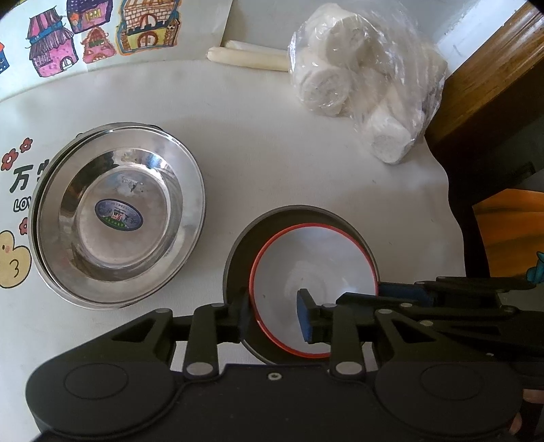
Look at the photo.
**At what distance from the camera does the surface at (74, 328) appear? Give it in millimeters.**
162 mm

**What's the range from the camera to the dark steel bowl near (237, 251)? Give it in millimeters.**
172 mm

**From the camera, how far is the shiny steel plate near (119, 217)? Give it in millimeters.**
195 mm

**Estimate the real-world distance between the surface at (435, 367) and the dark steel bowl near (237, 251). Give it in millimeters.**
140 mm

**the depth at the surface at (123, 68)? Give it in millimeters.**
245 mm

